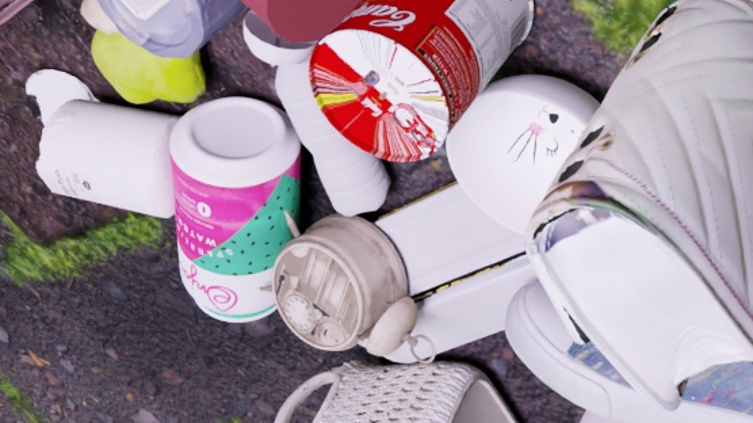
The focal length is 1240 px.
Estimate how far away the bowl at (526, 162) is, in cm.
76.9
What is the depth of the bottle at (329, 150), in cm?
84.1
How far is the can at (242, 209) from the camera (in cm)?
90.5
